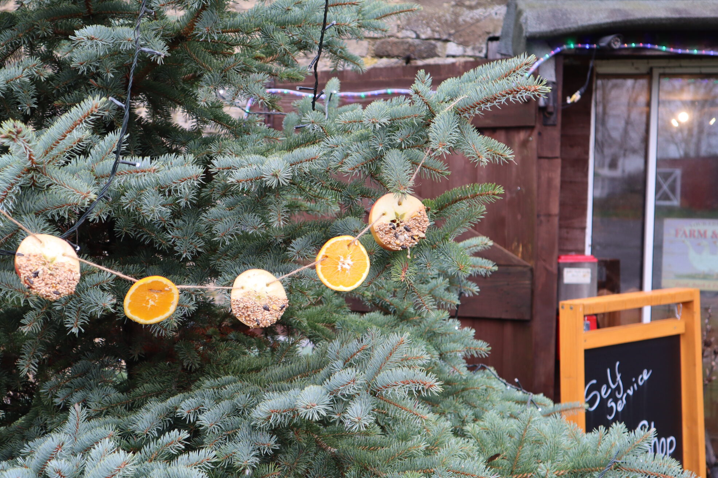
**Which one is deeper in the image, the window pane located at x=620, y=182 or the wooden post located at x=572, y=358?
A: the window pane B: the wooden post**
A

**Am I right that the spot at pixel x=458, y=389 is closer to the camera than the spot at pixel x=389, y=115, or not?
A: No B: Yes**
A

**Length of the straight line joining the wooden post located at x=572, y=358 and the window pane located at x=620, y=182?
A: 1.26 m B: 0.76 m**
A

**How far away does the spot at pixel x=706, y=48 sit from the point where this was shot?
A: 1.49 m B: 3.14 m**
B

